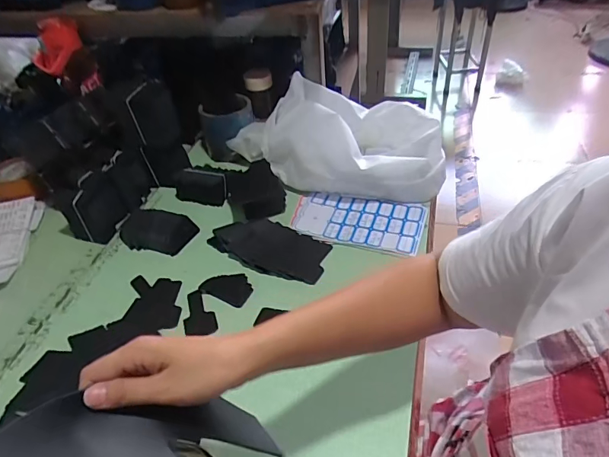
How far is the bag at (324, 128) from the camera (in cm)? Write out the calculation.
Edges: (240, 130), (442, 186)
Physical size ≈ 39.2 cm
Size in pixels = √((442 - 240)² + (186 - 130)²) = 210 px
Focal length ≈ 430 px
Depth = focal length × physical size / size in pixels = 430 × 39.2 / 210 = 80.3 cm
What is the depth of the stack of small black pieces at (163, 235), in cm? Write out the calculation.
Edges: (120, 225), (193, 237)
Physical size ≈ 12.7 cm
Size in pixels = √((193 - 120)² + (237 - 225)²) = 74 px
Depth = focal length × physical size / size in pixels = 430 × 12.7 / 74 = 73.8 cm
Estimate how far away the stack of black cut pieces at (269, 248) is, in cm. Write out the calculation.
Edges: (213, 230), (321, 276)
Physical size ≈ 19.0 cm
Size in pixels = √((321 - 213)² + (276 - 230)²) = 117 px
Depth = focal length × physical size / size in pixels = 430 × 19.0 / 117 = 69.8 cm
